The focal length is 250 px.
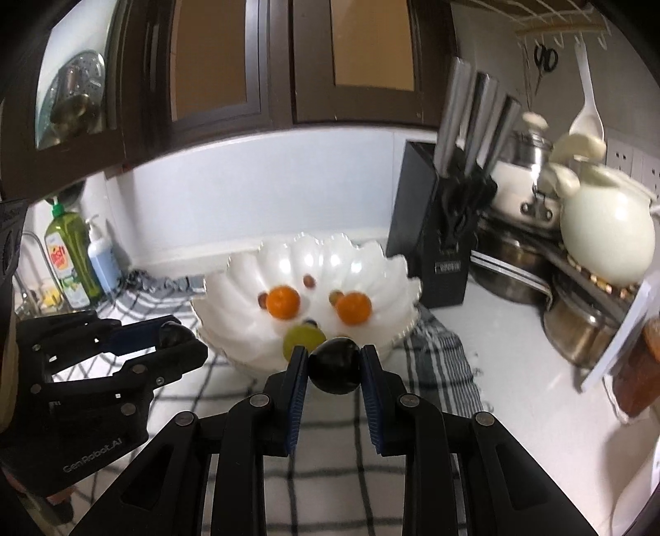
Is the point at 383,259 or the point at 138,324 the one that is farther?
the point at 383,259

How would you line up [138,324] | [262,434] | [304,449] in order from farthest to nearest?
1. [304,449]
2. [138,324]
3. [262,434]

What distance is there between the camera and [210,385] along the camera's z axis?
254 mm

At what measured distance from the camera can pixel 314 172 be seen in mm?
413

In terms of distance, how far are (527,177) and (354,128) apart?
30.7 cm

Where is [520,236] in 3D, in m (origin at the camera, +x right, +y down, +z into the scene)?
(0.274, -0.070, 0.296)

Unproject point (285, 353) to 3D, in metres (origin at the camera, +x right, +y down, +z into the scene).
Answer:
(-0.051, 0.073, 0.257)

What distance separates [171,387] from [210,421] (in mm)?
249

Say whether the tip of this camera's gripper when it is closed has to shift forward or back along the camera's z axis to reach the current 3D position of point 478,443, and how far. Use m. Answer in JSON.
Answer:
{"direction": "back", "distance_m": 0.074}

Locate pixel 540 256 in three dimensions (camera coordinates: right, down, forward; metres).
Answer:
(0.314, -0.041, 0.292)

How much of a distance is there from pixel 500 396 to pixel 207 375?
342 millimetres

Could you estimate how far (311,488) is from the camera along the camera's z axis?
162 millimetres

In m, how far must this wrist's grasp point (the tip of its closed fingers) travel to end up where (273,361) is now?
0.167

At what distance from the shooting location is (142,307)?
378 mm

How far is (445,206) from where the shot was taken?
25.4cm

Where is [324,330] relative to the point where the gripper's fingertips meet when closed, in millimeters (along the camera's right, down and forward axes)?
(-14, 23, 193)

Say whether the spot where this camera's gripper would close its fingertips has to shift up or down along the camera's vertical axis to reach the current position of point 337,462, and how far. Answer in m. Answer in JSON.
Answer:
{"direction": "down", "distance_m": 0.120}

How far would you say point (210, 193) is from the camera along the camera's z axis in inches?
15.87

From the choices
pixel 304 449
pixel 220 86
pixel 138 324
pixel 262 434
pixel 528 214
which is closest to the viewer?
pixel 262 434

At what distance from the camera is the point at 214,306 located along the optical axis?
30.8 centimetres

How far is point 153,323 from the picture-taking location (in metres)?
0.133

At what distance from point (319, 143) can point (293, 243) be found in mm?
180

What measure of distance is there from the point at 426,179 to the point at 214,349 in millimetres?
292

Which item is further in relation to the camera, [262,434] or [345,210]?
[345,210]

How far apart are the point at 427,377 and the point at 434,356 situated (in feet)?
0.107

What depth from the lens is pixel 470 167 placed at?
234mm

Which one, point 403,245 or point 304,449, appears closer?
point 304,449
